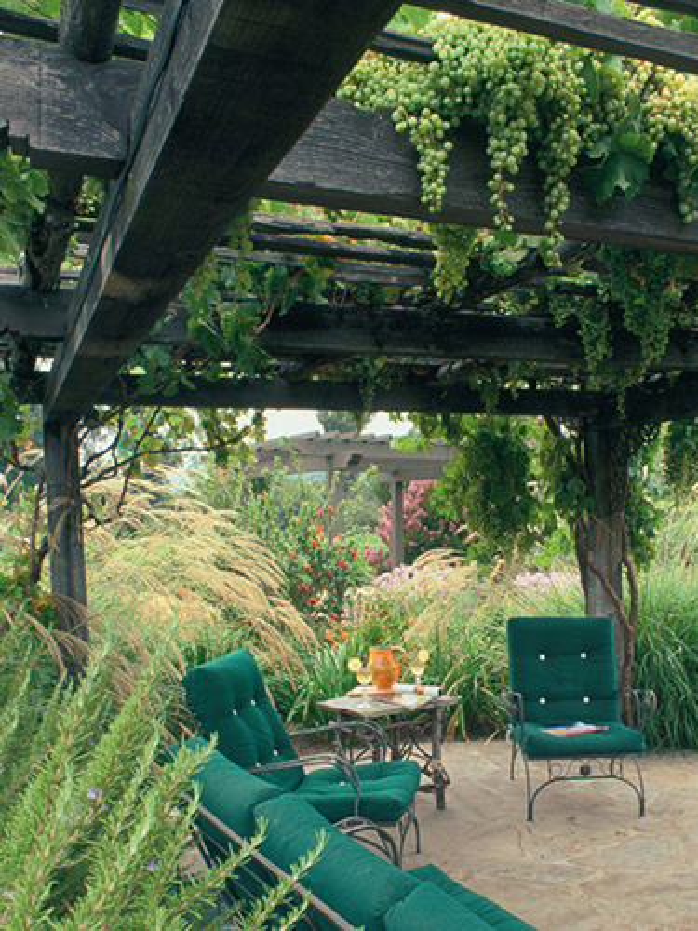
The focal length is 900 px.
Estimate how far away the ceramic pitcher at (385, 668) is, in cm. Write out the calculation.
Edge pixels: (385, 645), (385, 691)
Real size ≈ 24.7 cm
Size in the image = 691 - 645 = 46 px
Distance from the camera = focal length × real size / size in the image = 900 × 24.7 / 46 = 483.3 cm
